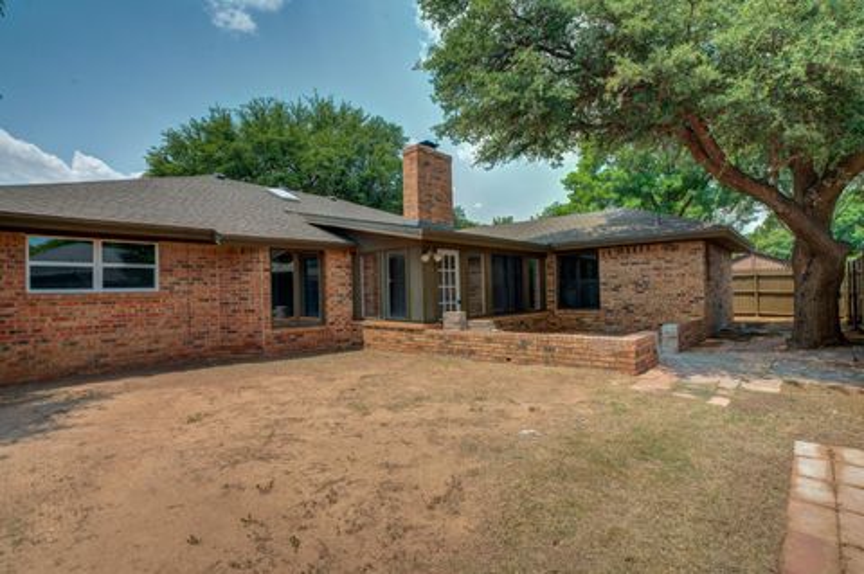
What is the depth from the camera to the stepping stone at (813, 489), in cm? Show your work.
Opposite edges: (791, 485), (834, 497)
True span across the view ≈ 29.3 cm
Apparent span = sqrt((834 - 791)^2 + (497 - 485)^2) = 45 px
Focal length ≈ 430 px
Depth = focal length * true span / apparent span = 430 * 29.3 / 45 = 280.0 cm
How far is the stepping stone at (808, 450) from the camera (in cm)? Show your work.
Opposite edges: (793, 447), (827, 452)
True span across the view ≈ 27.9 cm
Apparent span = sqrt((827 - 793)^2 + (452 - 447)^2) = 34 px
Depth = focal length * true span / apparent span = 430 * 27.9 / 34 = 352.9 cm
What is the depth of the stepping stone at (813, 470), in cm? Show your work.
Opposite edges: (793, 465), (832, 471)
True span across the view ≈ 29.0 cm
Apparent span = sqrt((832 - 793)^2 + (471 - 465)^2) = 39 px
Depth = focal length * true span / apparent span = 430 * 29.0 / 39 = 319.7 cm
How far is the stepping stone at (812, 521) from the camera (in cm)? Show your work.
Opposite edges: (787, 513), (837, 527)
True span across the view ≈ 29.7 cm
Apparent span = sqrt((837 - 787)^2 + (527 - 513)^2) = 52 px
Depth = focal length * true span / apparent span = 430 * 29.7 / 52 = 245.6 cm
